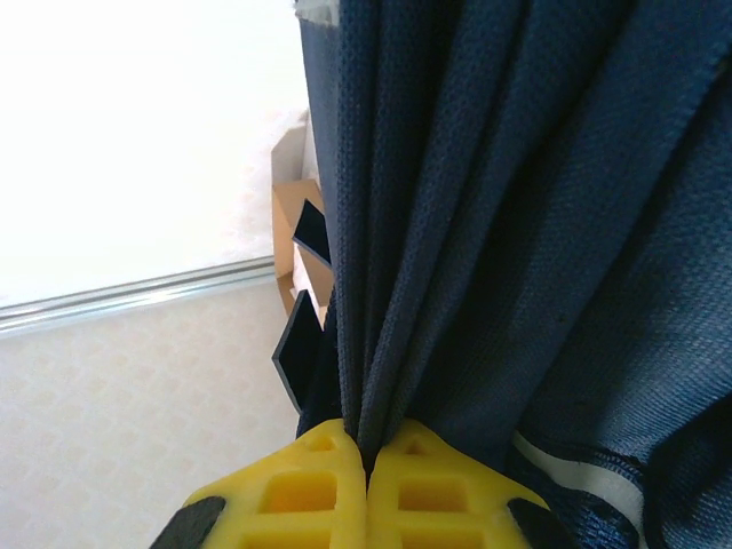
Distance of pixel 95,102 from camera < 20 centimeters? No
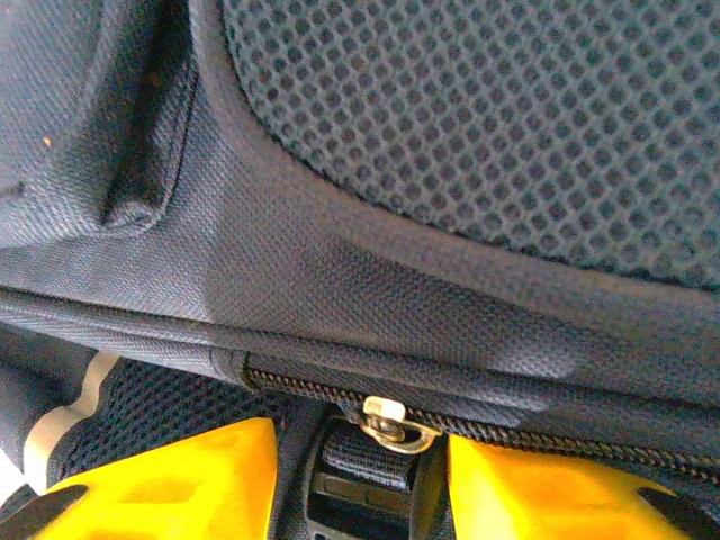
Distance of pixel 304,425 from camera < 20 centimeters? Yes
